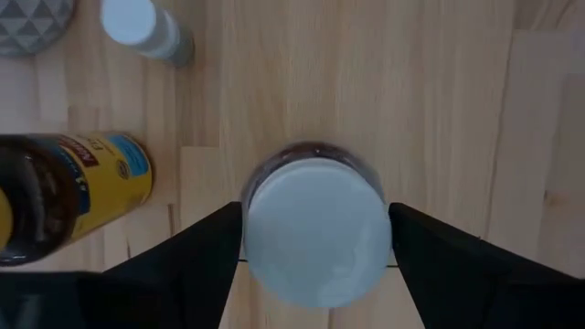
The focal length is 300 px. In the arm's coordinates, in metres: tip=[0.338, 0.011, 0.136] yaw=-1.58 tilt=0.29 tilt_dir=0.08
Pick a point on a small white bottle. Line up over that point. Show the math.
Small white bottle: pixel (146, 26)
Spot straight below the gripper: (321, 219)
Gap right in the picture: about -0.102 m
Gap up in the picture: about 0.100 m
Picture right, in the arm's axes = (cos(yaw), sin(yaw)) = (cos(-1.58), sin(-1.58)) = (-0.009, -1.000)
Picture up, in the arm's axes = (-sin(yaw), cos(yaw)) = (1.000, -0.009)
Move = gap right * picture right + gap up * picture up = -0.102 * (-0.009, -1.000) + 0.100 * (1.000, -0.009) = (0.101, 0.101) m
Target = tip + move = (0.338, 0.011) + (0.101, 0.101) = (0.439, 0.112) m
Distance to move = sqrt(0.101^2 + 0.101^2) = 0.143 m
Lined up before the move (within 0.02 m)? 0.143 >= 0.02, so no
